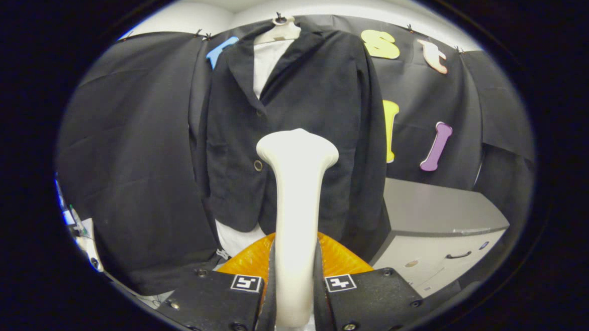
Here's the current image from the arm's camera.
Looking at this photo, what's the depth of the white shirt @ (265,62)? Answer in millimetres. Roughly is fine. Say it as you would aloud.
two hundred ninety-seven millimetres

Given 50 millimetres, is the garment steamer @ (297,187) nearer the camera than that? Write 1 for yes and 0 for no.
0

What's the depth of the jacket @ (298,92) in this frame? Answer in millimetres. Roughly is fine. Say it as you would aloud.
two hundred eighty-seven millimetres

Estimate how far from the lens the button @ (258,165) is. Answer in millimetres. Roughly is fine. Say it as you would aloud.
three hundred twenty-nine millimetres

how far is the garment steamer @ (297,187) from the spot at (285,207) in real life
Answer in millimetres. Roughly is fine. Say it as you would aloud.
twenty-one millimetres

The spot at (269,255) vs the spot at (360,75), which is nearer the lens?
the spot at (269,255)

